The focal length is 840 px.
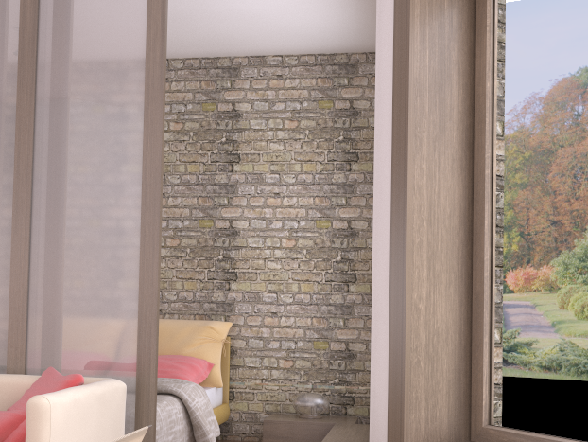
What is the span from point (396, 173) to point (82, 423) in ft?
5.80

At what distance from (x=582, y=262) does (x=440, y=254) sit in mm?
665

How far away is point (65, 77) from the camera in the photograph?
4386mm

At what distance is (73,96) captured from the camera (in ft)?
14.3

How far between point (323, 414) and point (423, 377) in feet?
10.4

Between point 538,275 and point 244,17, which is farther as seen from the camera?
point 244,17

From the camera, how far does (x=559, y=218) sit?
3.54 metres

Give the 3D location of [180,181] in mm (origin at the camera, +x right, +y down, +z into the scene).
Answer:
(-976, -338, 7188)

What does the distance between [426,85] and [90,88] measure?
1.73m

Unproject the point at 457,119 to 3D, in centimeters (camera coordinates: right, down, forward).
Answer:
(76, -47, 397)

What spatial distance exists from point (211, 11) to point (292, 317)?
2503mm

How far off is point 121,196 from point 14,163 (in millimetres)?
611

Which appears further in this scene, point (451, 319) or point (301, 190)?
point (301, 190)

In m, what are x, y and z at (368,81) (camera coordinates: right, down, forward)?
(0.61, -1.15, 7.03)

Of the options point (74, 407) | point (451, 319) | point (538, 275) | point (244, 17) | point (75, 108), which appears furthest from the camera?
point (244, 17)

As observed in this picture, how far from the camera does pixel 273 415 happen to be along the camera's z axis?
6727 millimetres

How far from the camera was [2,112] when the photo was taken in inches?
176

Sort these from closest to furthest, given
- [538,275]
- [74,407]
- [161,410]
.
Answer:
[74,407] → [538,275] → [161,410]

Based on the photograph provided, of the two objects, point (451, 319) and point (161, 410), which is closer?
point (451, 319)

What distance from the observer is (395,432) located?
147 inches

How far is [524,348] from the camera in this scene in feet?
12.0

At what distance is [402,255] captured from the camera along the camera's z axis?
12.4 feet

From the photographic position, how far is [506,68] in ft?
12.7
